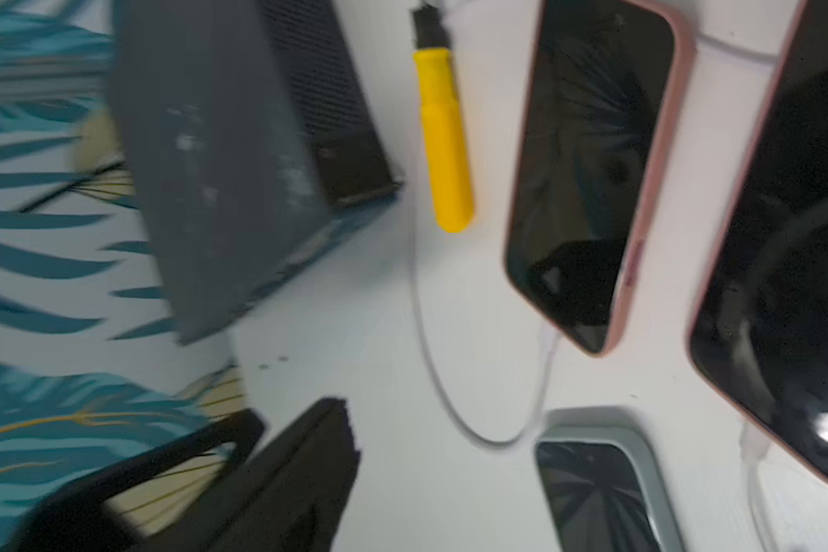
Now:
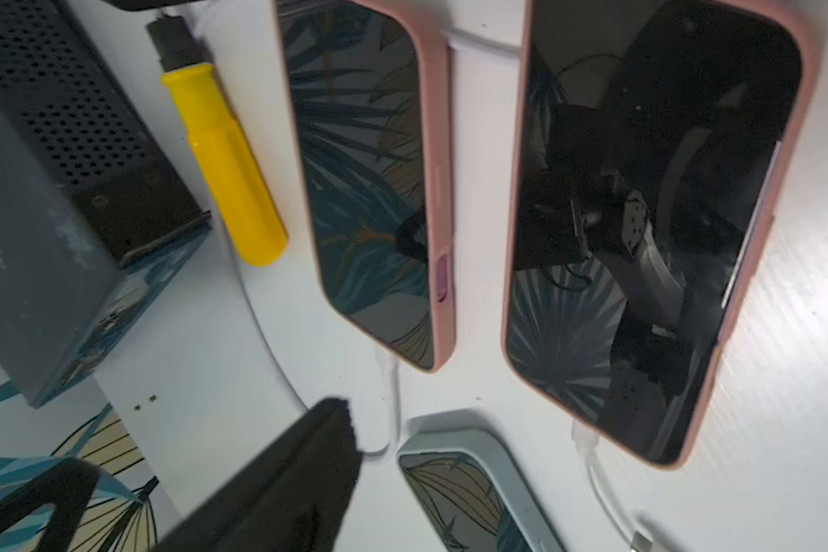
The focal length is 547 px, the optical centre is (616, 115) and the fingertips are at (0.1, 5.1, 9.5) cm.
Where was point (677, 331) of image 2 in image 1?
out of view
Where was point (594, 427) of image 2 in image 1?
[770, 433]
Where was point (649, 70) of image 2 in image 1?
out of view
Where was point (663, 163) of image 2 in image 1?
out of view
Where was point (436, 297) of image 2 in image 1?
[624, 279]
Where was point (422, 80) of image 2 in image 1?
[671, 72]
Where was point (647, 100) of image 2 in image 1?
out of view
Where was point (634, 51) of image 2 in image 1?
out of view
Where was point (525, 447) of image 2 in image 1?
[673, 455]
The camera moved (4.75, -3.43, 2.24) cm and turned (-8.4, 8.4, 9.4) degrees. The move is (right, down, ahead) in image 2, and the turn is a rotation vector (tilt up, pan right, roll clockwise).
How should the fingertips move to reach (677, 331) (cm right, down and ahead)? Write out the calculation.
Match in image 1: out of view, so can't triangulate
Estimated depth ≈ 16.1 cm
Right of the camera ≈ 1.8 cm
Down from the camera ≈ 5.9 cm
From the fingertips = (right, down, depth) - fingertips = (1.8, 5.9, 16.1) - (0.1, 5.1, 9.5) = (1.7, 0.8, 6.6) cm
Between the fingers? no
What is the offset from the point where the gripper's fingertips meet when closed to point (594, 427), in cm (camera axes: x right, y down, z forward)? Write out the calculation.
Match in image 1: (770, 433)
Lens distortion: small
With the camera's turn undone = (770, 433) rotated by (8.4, -8.4, -9.4) degrees = (718, 306)
Parallax in x = 718 - 594 = 124 px
Pixels from centre = 718 - 616 = 102 px
Depth = (focal length · move right - pixels from centre · move ahead) / parallax = (547 · 4.75 - 102 · 2.24) / 124 = (2598.25 - 228.48) / 124 = 2369.77 / 124 = 19.1 cm
Right of the camera ≈ -0.8 cm
Down from the camera ≈ 10.2 cm
From the fingertips = (right, down, depth) - fingertips = (-0.8, 10.2, 19.1) - (0.1, 5.1, 9.5) = (-0.9, 5.1, 9.6) cm
Between the fingers? no
